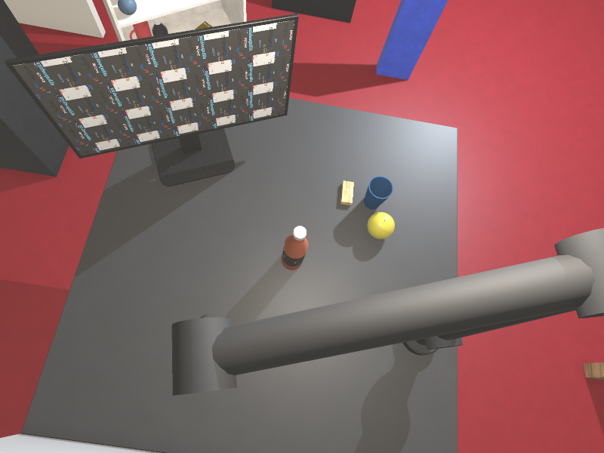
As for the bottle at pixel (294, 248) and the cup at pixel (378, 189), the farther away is the cup.
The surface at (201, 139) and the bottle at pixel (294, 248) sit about 50 cm from each other.
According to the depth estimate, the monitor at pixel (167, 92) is 97 cm from the camera.
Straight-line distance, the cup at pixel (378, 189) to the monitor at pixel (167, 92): 63 cm.
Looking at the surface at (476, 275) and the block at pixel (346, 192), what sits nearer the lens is the surface at (476, 275).
